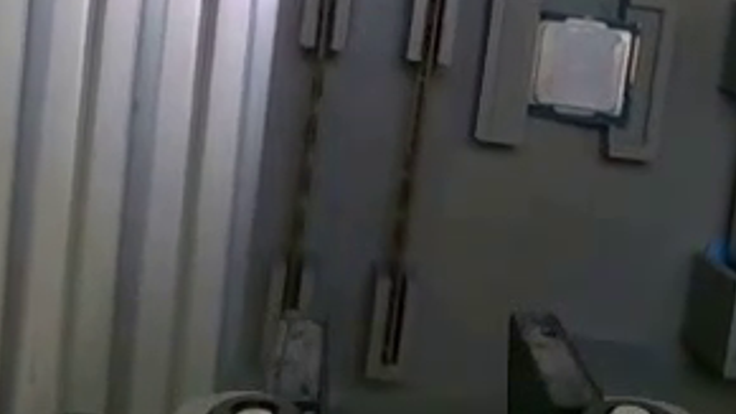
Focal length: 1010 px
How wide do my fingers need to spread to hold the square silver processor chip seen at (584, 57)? Roughly 32 mm.
